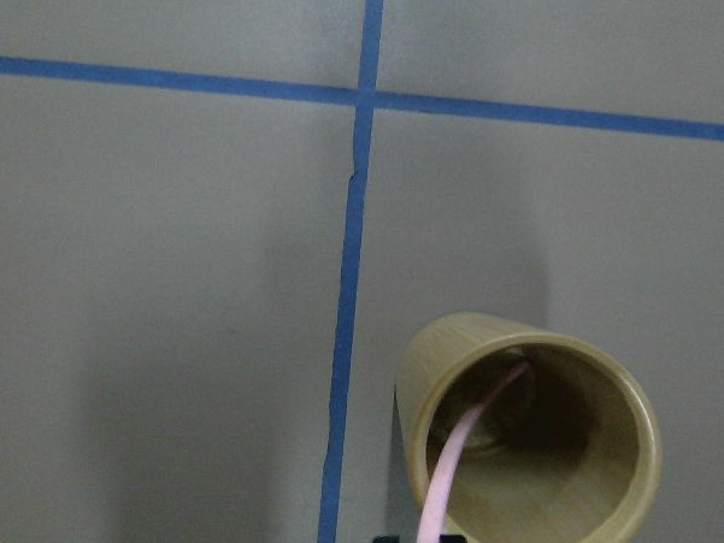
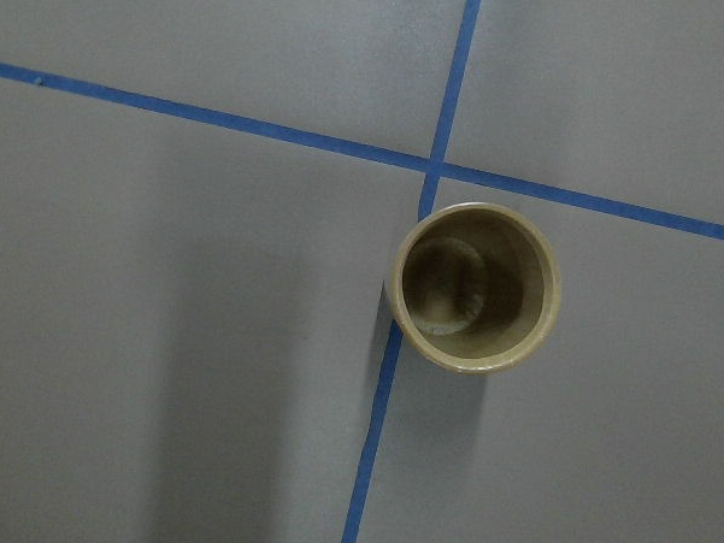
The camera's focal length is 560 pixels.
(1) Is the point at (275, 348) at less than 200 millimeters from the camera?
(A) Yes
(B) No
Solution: (B)
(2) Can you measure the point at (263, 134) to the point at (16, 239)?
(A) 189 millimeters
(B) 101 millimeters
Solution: (A)
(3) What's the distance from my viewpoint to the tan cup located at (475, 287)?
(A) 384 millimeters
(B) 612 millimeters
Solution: (A)
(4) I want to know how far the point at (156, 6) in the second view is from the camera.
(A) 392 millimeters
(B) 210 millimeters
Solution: (A)
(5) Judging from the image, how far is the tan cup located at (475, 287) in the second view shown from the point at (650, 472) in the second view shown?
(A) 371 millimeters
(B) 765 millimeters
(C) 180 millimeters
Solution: (C)
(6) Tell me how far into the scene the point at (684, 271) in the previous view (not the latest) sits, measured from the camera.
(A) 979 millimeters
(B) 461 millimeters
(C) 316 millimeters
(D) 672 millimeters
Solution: (C)
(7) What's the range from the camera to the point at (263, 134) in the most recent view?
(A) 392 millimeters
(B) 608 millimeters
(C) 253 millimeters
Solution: (A)
